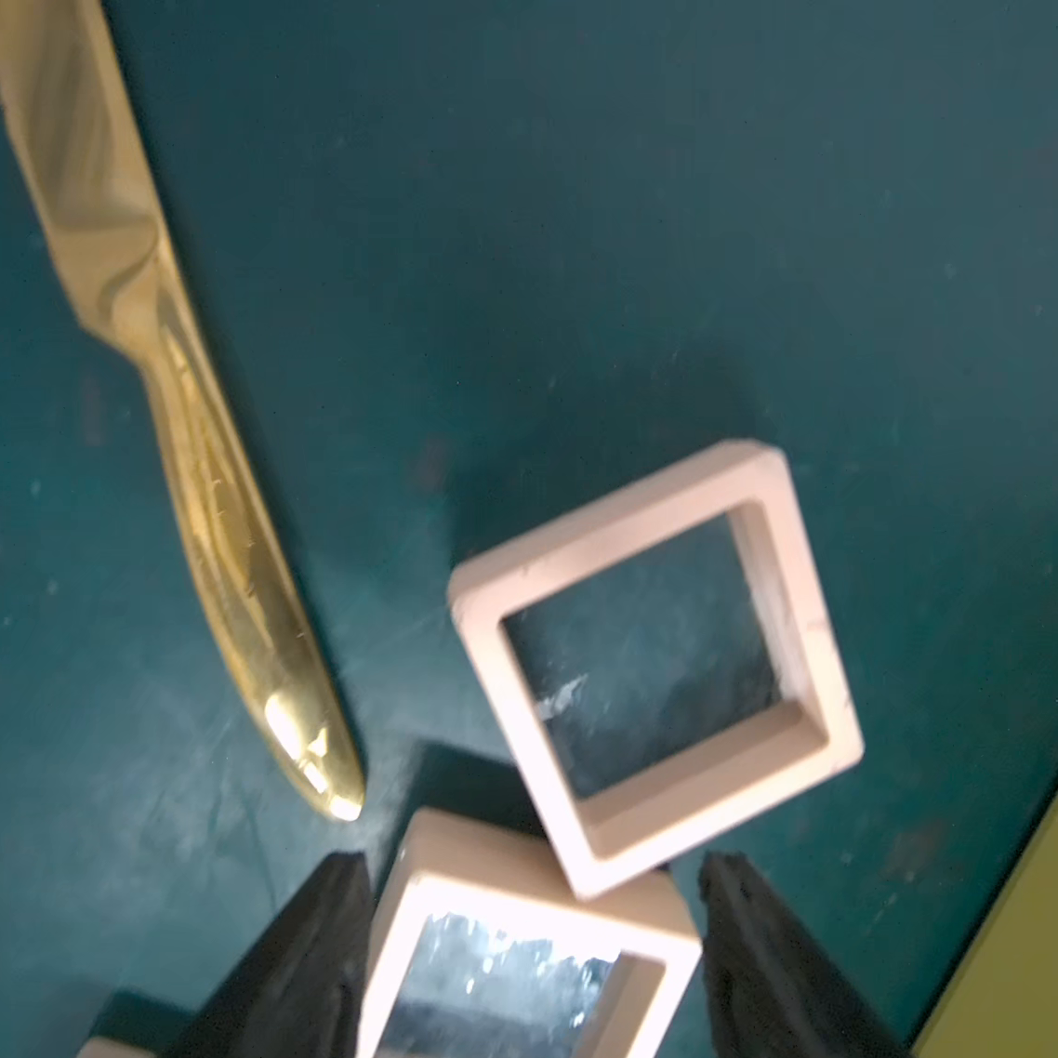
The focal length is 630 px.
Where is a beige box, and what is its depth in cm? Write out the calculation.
Pixel: (617, 830)
Edges: (506, 737), (822, 595)
Apparent size = √((822 - 506)² + (737 - 595)²) = 346 px
Actual size ≈ 6.8 cm
Distance = focal length · actual size / apparent size = 630 · 6.8 / 346 = 12.4 cm
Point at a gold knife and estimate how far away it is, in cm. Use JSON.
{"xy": [47, 44], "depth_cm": 10.1}
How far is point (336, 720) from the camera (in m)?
0.13
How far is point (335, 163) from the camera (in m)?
0.11
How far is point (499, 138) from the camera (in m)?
0.12
